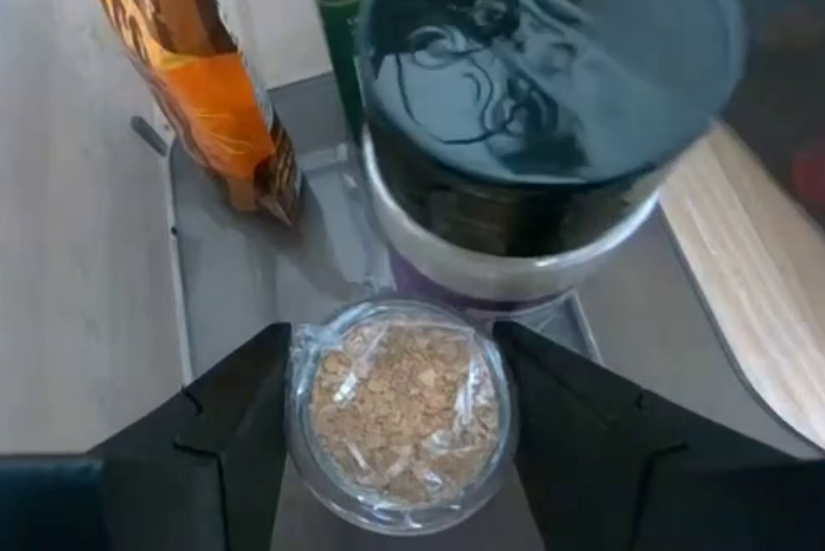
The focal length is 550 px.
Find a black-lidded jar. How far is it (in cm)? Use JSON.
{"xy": [549, 56], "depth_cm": 6.5}
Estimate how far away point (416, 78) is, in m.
0.067
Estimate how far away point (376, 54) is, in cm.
6.9
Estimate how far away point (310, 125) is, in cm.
20.1
